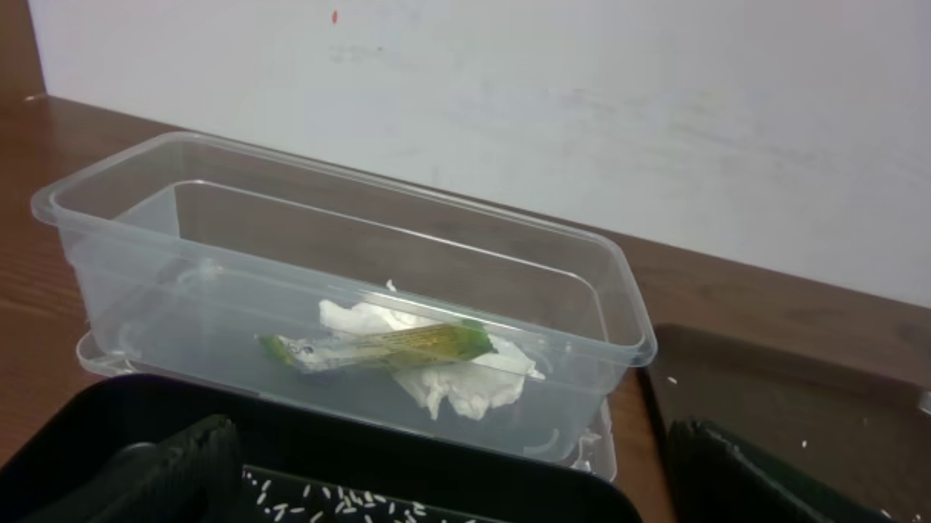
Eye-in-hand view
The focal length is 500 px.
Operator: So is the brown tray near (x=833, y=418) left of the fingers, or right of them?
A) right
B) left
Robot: A) right
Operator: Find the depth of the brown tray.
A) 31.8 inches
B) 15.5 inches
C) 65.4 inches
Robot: B) 15.5 inches
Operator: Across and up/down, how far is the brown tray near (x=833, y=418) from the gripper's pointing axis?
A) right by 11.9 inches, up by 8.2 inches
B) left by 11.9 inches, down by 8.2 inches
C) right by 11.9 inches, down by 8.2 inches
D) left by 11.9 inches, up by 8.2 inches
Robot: C) right by 11.9 inches, down by 8.2 inches
